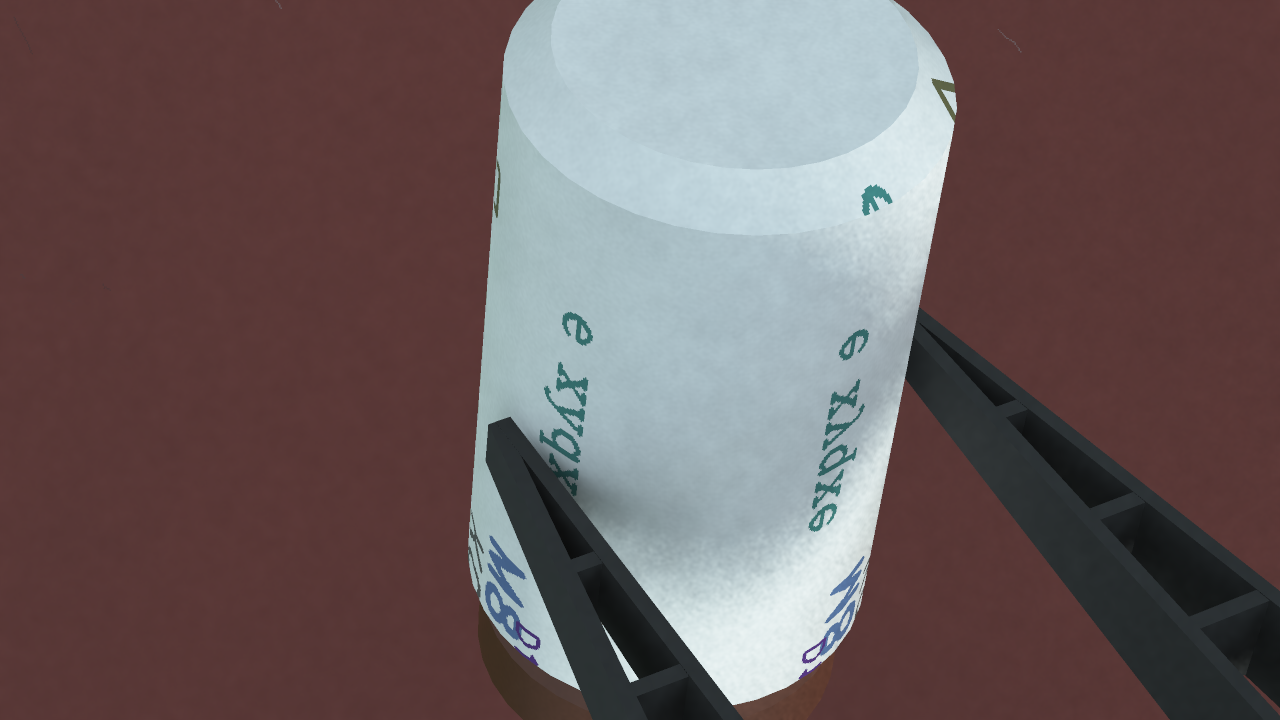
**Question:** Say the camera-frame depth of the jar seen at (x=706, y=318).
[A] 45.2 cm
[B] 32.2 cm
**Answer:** A

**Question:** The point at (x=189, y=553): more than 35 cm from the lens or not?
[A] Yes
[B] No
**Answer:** A

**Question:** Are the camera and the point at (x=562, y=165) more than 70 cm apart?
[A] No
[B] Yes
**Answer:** A

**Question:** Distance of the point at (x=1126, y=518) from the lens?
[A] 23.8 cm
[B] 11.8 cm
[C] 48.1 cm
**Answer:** C

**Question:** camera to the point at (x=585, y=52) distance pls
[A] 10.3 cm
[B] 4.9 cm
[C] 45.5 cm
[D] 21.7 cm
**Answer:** C

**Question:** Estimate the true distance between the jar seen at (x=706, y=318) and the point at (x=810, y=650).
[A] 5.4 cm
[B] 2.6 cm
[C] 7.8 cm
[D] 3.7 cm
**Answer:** C

